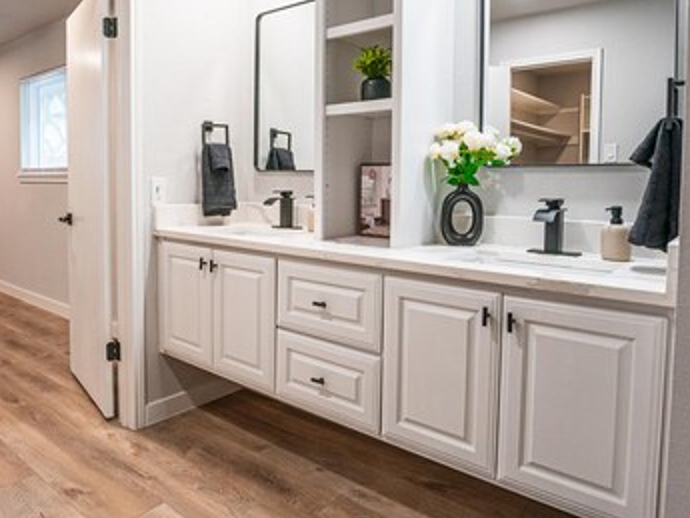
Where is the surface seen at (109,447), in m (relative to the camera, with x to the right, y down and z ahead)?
(-1.03, 0.80, 2.27)

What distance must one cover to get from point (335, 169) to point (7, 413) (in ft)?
6.57

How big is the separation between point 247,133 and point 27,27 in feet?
9.97

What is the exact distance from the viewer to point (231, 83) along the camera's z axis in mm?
2657

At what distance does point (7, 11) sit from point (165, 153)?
2.73 metres

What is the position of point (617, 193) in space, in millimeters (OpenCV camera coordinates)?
(907, -236, 1812)

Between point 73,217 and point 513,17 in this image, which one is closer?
point 513,17

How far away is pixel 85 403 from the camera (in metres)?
2.65

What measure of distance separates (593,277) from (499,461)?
570 mm

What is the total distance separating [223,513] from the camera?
6.16ft

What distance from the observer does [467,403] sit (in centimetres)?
158

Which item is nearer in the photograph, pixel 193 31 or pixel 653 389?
pixel 653 389

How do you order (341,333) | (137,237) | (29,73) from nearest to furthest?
(341,333)
(137,237)
(29,73)

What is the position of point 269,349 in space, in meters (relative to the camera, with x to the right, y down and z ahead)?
(-0.30, 0.33, 2.03)

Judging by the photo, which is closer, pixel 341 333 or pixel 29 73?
pixel 341 333

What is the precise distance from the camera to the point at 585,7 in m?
1.78

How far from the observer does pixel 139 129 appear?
2.25m

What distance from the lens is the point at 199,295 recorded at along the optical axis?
2252 mm

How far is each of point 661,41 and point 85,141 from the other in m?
2.50

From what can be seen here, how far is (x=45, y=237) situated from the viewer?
434cm

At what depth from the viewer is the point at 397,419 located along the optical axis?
1.74 metres

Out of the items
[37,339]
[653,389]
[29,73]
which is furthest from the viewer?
[29,73]

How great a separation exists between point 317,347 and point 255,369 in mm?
349
